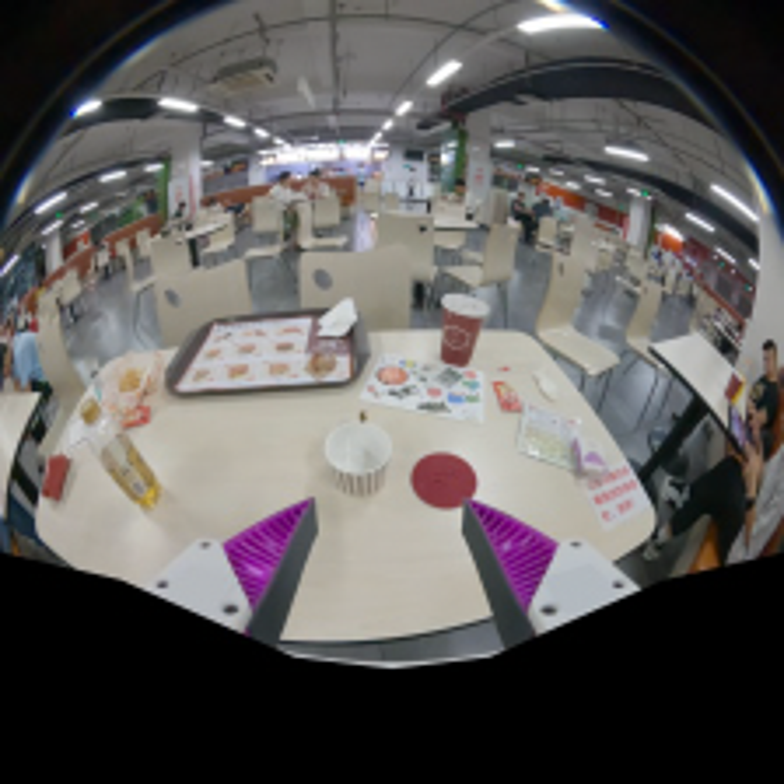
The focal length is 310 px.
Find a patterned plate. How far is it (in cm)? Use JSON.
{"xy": [428, 386], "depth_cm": 54.9}
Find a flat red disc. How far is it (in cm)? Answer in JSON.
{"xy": [442, 481], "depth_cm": 39.5}
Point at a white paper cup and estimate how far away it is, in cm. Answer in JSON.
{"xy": [355, 453], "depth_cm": 40.8}
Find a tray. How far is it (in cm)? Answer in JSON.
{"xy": [260, 355], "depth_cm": 58.3}
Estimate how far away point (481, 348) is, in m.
0.668
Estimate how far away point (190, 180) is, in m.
4.046
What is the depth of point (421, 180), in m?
6.102
